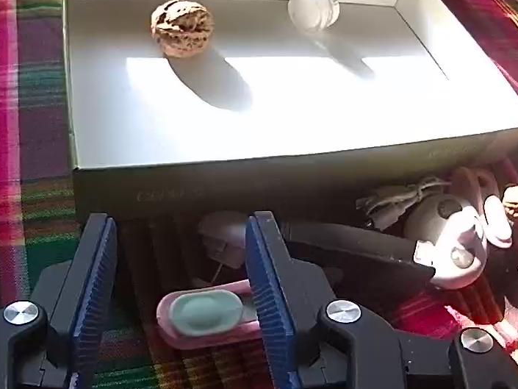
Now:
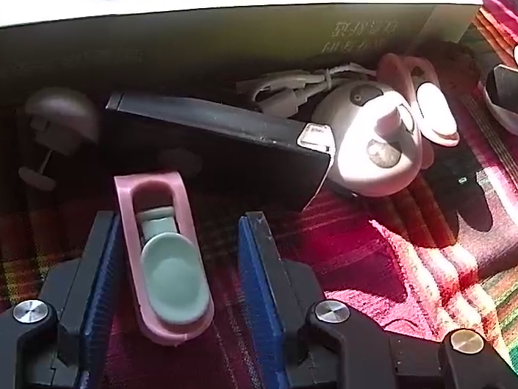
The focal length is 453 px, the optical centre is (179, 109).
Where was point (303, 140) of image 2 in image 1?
[417, 258]
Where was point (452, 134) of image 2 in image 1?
[508, 239]
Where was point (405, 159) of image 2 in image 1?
[476, 261]
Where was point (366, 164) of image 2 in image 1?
[449, 266]
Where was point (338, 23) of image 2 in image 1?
[432, 149]
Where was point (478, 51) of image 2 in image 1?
out of view
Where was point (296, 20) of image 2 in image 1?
[406, 150]
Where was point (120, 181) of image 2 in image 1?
hidden
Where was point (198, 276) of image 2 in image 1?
hidden
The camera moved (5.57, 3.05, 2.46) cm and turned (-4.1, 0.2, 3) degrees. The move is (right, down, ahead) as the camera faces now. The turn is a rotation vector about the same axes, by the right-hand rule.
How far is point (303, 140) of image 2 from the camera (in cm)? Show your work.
In image 1: (417, 258)
Lens distortion: too large to triangulate
Depth by eye ≈ 12.4 cm
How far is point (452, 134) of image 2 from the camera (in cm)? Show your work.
In image 1: (508, 239)
Lens distortion: too large to triangulate
Depth by eye ≈ 14.2 cm
